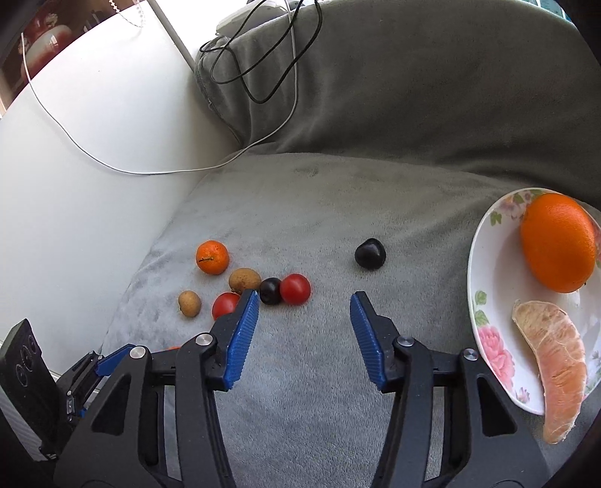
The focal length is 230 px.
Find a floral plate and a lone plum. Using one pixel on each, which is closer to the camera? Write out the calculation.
Floral plate: pixel (488, 300), depth ≈ 11.0 cm
Lone plum: pixel (370, 253), depth ≈ 17.4 cm
Depths: 11.0 < 17.4
Closer to the camera: floral plate
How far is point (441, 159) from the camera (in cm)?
22.8
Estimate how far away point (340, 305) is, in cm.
17.3
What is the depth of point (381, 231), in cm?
19.7
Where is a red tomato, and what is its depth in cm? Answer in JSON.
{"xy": [295, 288], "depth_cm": 17.9}
